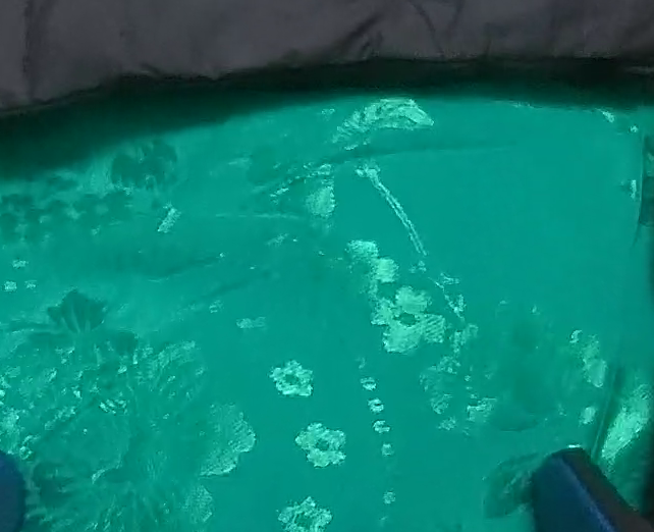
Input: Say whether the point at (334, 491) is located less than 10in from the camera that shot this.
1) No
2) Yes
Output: 2)
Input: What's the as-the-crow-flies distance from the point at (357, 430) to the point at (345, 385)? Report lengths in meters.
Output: 0.009m.
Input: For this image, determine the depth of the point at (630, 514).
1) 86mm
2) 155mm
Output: 1)
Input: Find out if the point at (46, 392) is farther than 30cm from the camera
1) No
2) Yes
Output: 1)
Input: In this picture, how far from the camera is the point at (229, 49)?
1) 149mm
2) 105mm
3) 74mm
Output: 1)
